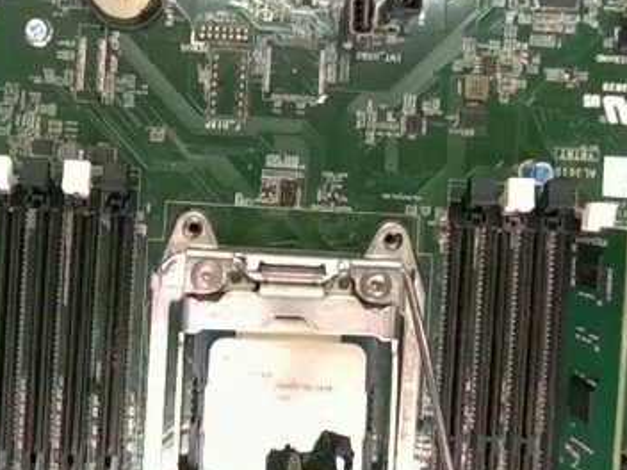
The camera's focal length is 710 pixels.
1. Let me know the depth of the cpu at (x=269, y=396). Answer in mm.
194 millimetres.
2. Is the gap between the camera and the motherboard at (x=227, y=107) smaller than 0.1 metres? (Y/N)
N.
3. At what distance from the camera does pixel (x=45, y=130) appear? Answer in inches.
7.5 inches.
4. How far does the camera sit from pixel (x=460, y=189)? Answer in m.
0.204 metres.
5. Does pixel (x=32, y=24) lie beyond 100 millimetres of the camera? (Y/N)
Y.
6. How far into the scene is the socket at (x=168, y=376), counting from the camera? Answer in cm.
19.7 centimetres.
